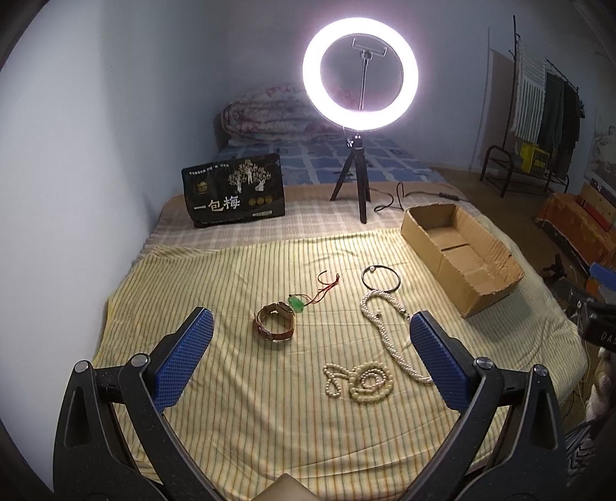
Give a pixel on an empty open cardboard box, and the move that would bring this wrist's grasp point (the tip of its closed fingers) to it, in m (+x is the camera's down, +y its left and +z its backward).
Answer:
(458,250), offset (-0.019, -0.335, -0.325)

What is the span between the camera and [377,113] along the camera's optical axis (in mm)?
454

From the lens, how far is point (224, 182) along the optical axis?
51.0 cm

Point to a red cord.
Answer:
(297, 303)

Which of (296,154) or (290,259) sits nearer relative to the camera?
(290,259)

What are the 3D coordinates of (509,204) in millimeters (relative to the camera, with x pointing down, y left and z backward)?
(-313, -1623, -1389)

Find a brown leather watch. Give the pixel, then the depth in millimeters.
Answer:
(274, 322), 343 millimeters

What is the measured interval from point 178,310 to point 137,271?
0.153m

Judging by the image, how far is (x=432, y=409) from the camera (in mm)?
221

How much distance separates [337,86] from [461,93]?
188.6 cm

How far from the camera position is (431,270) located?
41.3 centimetres

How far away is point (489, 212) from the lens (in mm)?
1291

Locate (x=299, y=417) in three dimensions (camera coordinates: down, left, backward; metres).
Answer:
(0.210, 0.012, -0.231)

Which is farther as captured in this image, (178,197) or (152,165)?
(178,197)

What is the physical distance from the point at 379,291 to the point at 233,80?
1550 mm

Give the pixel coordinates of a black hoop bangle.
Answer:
(380,278)

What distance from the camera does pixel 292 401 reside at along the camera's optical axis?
24.8 cm

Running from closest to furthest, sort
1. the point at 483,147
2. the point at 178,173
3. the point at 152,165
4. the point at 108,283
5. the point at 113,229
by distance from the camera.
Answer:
the point at 108,283
the point at 113,229
the point at 152,165
the point at 178,173
the point at 483,147

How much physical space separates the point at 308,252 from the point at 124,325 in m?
0.380

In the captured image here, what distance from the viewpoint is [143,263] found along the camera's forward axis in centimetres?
40.9

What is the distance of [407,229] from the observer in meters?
0.473

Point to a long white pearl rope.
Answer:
(384,331)

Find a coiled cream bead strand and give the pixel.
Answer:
[359,381]
